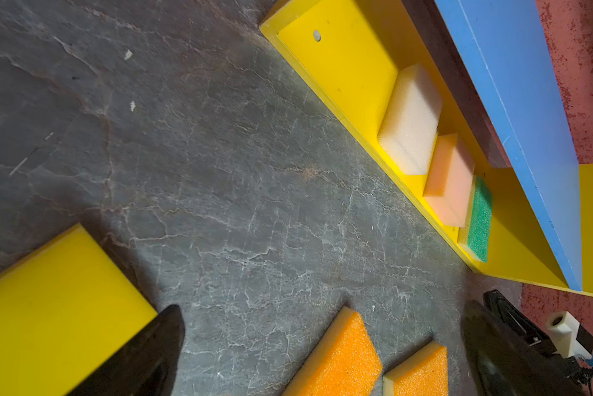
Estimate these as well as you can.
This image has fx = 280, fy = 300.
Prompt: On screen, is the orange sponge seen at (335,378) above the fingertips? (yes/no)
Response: no

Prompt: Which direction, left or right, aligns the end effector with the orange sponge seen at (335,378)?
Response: right

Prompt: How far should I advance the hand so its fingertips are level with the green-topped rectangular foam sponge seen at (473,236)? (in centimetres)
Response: 27.1

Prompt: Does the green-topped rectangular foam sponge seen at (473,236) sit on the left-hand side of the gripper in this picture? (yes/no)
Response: no

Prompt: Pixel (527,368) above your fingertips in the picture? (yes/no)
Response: no

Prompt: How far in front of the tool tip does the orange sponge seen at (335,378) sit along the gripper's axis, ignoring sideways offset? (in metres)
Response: 0.072

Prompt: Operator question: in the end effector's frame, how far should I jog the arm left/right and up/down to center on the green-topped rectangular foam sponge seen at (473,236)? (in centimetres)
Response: right by 23.6, down by 20.7

